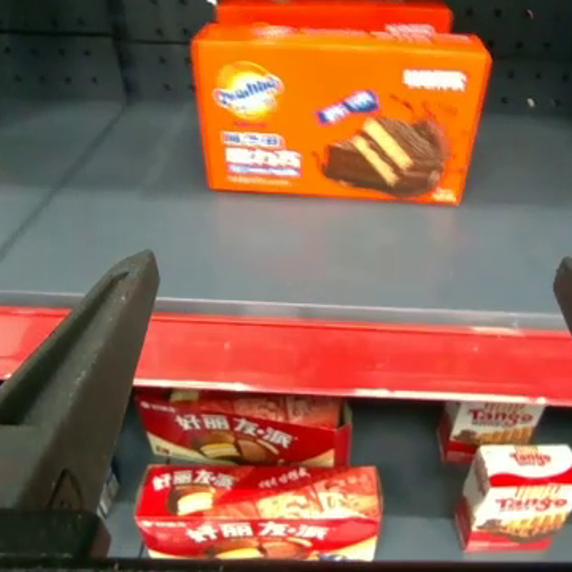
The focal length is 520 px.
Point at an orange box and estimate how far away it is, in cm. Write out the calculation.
Position in the image: (342, 108)
Edge pixels: (197, 103), (477, 121)
Size in the image = √((477 − 197)² + (121 − 103)²) = 281 px
Actual size ≈ 19.0 cm
Distance from the camera = focal length × actual size ÷ size in the image = 520 × 19.0 ÷ 281 = 35.2 cm
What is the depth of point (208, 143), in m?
0.36
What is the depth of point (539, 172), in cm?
42.4
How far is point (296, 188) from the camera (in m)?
0.38
